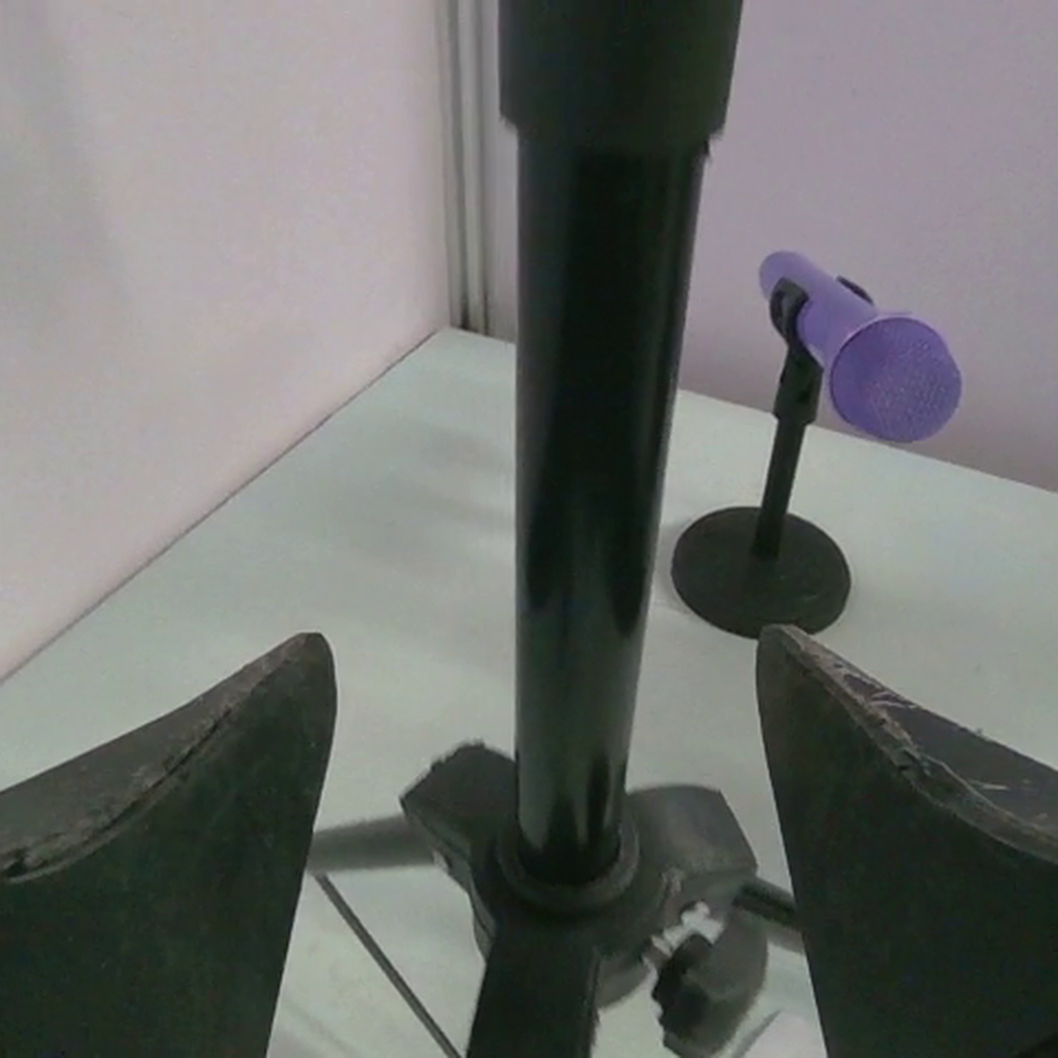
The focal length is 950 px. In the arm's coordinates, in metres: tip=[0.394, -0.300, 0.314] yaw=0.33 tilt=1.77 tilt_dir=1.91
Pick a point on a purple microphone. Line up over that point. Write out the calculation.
Purple microphone: at (889, 369)
Spot straight below the gripper: (538, 813)
Error right in the image ≈ 0.133 m
Error up in the image ≈ 0.218 m
Image right, in the arm's axes = (cos(yaw), sin(yaw)) = (cos(0.33), sin(0.33)) = (0.946, 0.324)
Image up, in the arm's axes = (-sin(yaw), cos(yaw)) = (-0.324, 0.946)
Move = error right × image right + error up × image up = 0.133 × (0.946, 0.324) + 0.218 × (-0.324, 0.946) = (0.055, 0.249) m
Goal = tip + move = (0.394, -0.300) + (0.055, 0.249) = (0.449, -0.051) m
Distance to move = √(0.055² + 0.249²) = 0.255 m
Lined up before moving (within 0.02 m)? 0.255 ≥ 0.02, so no
